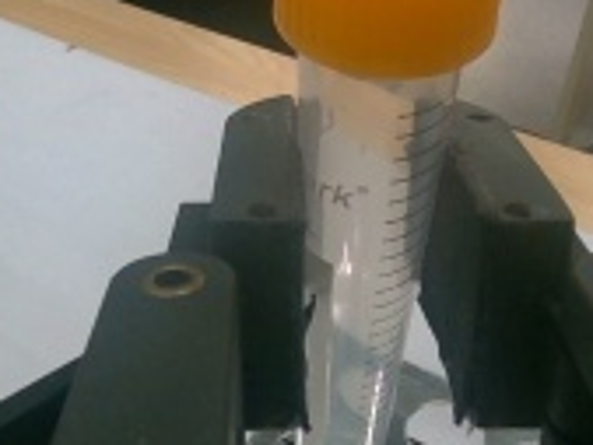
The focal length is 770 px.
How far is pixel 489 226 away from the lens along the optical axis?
73 mm

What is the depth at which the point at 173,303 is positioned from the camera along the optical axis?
0.224 feet

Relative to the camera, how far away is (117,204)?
1.185ft

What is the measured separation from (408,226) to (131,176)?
31.4 centimetres

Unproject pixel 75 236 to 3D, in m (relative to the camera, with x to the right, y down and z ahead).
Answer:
(-0.098, 0.006, 0.342)

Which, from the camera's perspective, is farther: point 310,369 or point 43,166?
point 43,166

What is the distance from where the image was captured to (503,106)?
6.025 ft

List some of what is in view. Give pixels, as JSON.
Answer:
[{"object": "clear tube", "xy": [370, 278]}]

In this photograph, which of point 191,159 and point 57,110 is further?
point 57,110

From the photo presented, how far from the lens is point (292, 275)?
0.246 feet

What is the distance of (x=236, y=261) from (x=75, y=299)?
25.4 centimetres

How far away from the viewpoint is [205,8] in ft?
4.96

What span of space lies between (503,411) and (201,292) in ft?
0.12

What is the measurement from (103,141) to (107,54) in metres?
0.14

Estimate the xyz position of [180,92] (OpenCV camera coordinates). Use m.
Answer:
(-0.067, -0.076, 0.442)

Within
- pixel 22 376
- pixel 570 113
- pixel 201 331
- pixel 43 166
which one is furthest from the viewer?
pixel 570 113

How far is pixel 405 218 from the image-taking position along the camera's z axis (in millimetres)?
76

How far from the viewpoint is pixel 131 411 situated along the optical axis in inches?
2.24
